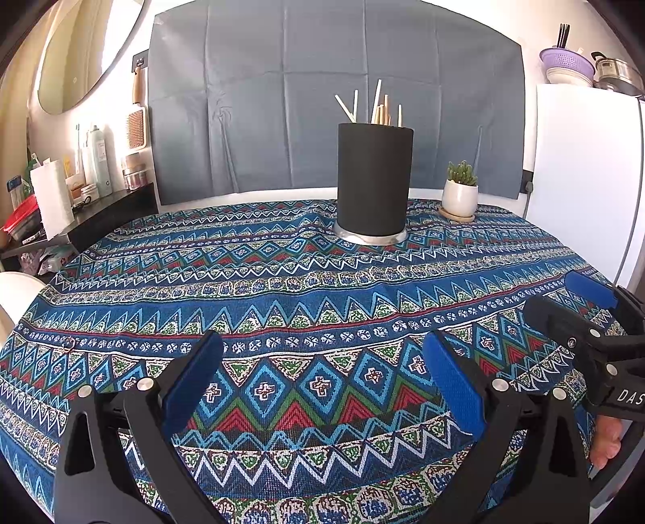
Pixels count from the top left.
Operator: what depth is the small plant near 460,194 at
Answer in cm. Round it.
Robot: 43 centimeters.
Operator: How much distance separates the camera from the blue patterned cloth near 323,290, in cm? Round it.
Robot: 25 centimeters.
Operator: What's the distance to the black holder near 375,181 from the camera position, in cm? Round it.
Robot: 31 centimeters.
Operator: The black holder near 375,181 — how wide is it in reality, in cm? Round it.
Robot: 10 centimeters.
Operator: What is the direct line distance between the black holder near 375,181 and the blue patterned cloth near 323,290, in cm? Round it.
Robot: 16 centimeters.
